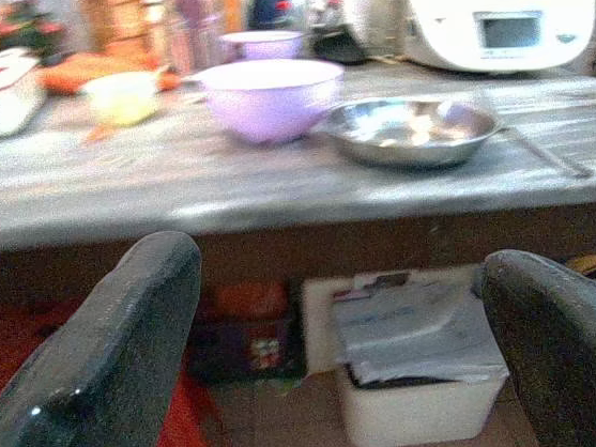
Need depth of the point at 520,123 from the camera. Use a full sentence. The range from the camera to the point at 520,123 is 47.7 centimetres.
Checking: how far is the point at 368,427 from my camera right now? Use a full sentence. Seen from the camera, the point at 368,427 lies at a depth of 86.4 centimetres.
How far back from the lens is the point at 382,162? Use a full sentence. The camera sees the point at 382,162 at a depth of 36.1 centimetres.
If I'm looking through this camera, how far away is the point at 55,27? Use a full sentence. Looking through the camera, the point at 55,27 is about 74.9 centimetres away.
Is it the case that the point at 545,121 lies farther from the camera than the point at 356,332? (Y/N) N
What's the z-distance of the point at 348,170 from the camera? Use a full sentence. Seen from the camera, the point at 348,170 lies at a depth of 38.0 centimetres.
How much is the distance from the point at 520,123 to the point at 545,121? Use a full sentence. The direct distance between the point at 520,123 and the point at 545,121 works out to 3.3 centimetres.
I'd like to know the distance between the point at 356,332 and the point at 55,27. Use a full sentence. As the crow flies, the point at 356,332 to the point at 55,27 is 75.2 centimetres.
